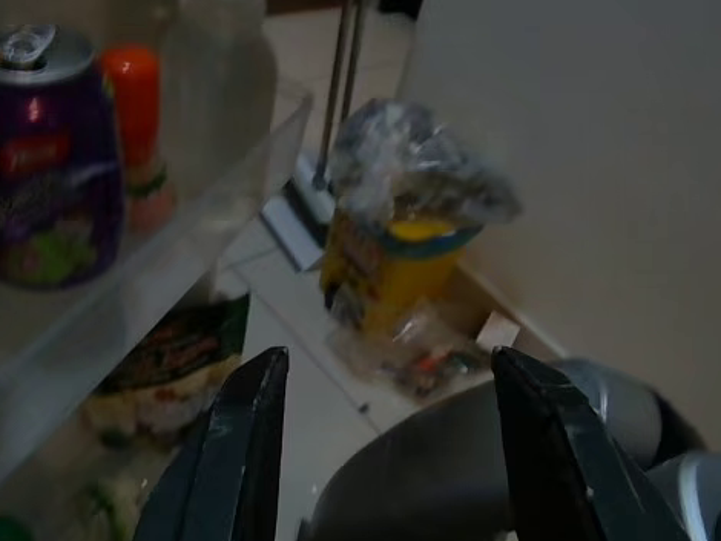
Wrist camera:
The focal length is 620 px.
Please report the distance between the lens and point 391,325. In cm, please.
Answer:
I'd say 116.4 centimetres.
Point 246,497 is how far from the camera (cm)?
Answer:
About 7.2 centimetres from the camera.
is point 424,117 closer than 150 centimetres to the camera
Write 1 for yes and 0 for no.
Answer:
1
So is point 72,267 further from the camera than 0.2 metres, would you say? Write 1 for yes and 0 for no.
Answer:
1
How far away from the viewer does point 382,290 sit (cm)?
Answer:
The depth is 111.5 centimetres.
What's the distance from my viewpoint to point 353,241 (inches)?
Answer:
Looks like 44.2 inches.
